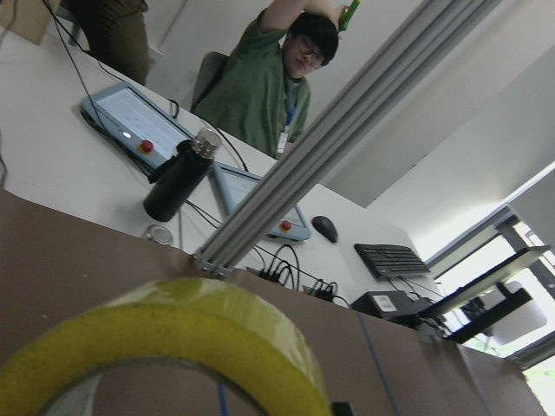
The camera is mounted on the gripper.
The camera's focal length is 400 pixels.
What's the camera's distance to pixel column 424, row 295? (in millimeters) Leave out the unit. 1498
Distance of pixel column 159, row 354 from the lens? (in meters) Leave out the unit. 0.112
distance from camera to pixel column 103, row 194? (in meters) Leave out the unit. 0.799
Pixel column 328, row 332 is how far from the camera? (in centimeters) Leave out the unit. 80.5
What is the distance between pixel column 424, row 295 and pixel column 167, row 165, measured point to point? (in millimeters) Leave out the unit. 1116
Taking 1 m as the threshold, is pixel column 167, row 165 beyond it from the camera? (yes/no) No
